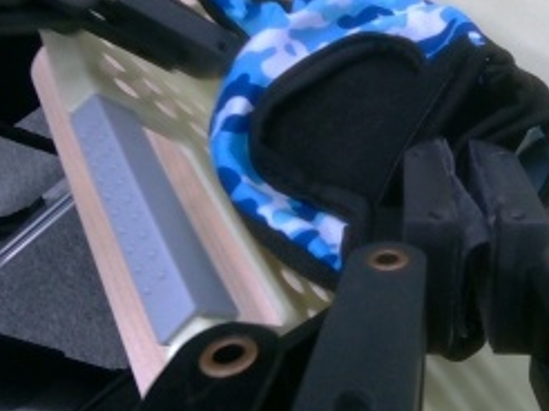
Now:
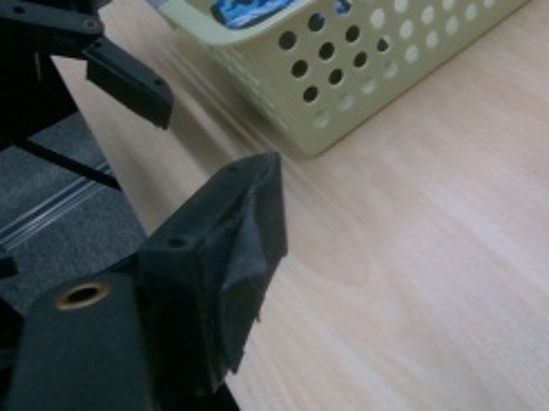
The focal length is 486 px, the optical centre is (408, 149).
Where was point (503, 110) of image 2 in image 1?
out of view
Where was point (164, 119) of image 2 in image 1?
moved
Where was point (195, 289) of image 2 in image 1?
on the gripper
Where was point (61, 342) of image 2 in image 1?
on the gripper
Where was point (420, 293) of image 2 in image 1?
out of view
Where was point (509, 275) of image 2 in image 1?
out of view
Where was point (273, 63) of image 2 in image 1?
out of view
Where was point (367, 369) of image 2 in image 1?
out of view
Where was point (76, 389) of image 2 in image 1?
on the gripper
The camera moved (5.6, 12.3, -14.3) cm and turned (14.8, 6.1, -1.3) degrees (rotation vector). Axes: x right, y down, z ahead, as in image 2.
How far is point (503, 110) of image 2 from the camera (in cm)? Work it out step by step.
In image 1: out of view, so can't triangulate
Estimated depth ≈ 24.9 cm
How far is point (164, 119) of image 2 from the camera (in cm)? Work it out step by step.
In image 1: it moved, so can't triangulate
Estimated depth ≈ 21.5 cm
